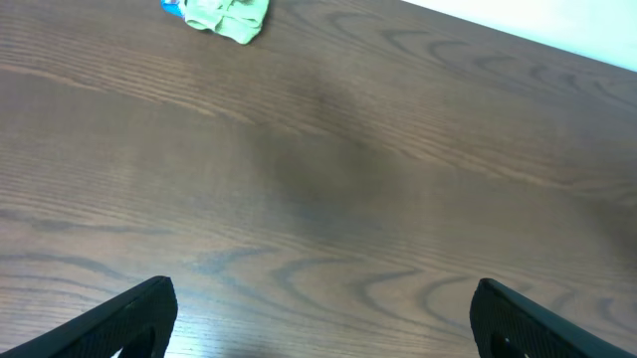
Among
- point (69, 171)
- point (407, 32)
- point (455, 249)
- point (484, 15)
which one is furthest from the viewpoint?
point (484, 15)

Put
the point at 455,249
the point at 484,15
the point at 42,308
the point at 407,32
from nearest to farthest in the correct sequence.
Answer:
the point at 42,308 → the point at 455,249 → the point at 407,32 → the point at 484,15

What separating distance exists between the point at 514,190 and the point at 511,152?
0.07 meters

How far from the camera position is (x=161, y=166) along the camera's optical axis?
45.0 cm

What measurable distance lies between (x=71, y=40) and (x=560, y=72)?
0.93 metres

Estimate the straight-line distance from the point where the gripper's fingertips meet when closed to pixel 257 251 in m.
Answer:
0.36

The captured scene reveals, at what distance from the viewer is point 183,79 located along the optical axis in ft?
1.64

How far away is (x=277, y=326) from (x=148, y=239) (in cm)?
20.2

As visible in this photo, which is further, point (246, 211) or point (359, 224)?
point (359, 224)

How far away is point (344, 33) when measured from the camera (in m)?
0.60

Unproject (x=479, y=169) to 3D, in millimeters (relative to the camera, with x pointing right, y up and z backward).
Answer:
(279, 18, -569)

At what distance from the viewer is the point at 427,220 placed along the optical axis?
0.52m

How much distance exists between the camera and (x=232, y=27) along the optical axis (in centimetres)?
50.8

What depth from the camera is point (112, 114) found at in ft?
1.50

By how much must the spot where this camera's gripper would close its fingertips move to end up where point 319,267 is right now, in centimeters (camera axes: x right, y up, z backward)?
(-0.1, -9.0, -36.1)

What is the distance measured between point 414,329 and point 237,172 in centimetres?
34.0

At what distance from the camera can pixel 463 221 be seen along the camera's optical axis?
20.85 inches

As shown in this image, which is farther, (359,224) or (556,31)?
(556,31)

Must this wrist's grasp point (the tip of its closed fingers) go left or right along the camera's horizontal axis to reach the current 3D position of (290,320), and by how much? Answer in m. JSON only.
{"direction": "left", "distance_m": 0.040}

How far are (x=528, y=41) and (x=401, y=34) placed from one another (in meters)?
0.31

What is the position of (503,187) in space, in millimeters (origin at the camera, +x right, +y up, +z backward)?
(322, -14, -569)

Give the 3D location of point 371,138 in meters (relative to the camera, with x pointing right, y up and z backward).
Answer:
(0.084, 0.068, -0.540)

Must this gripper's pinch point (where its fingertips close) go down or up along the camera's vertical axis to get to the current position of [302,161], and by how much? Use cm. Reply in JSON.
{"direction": "up", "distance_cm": 6.1}

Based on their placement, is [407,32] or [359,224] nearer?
[359,224]

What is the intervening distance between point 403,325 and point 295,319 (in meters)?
0.15

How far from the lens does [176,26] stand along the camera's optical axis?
0.53m

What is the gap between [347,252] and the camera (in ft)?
1.55
